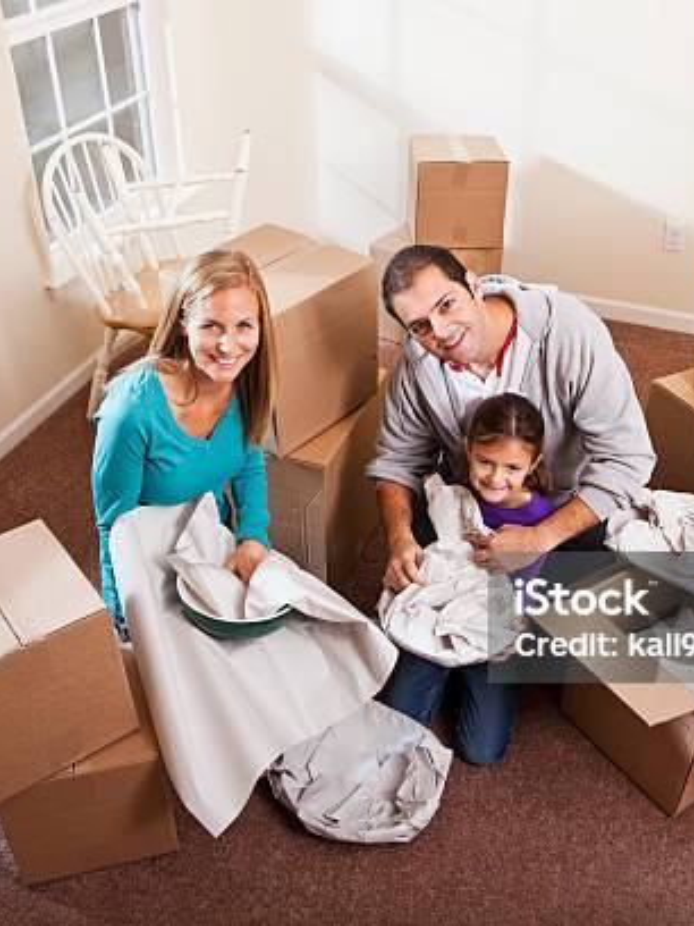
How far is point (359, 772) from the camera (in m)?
1.90
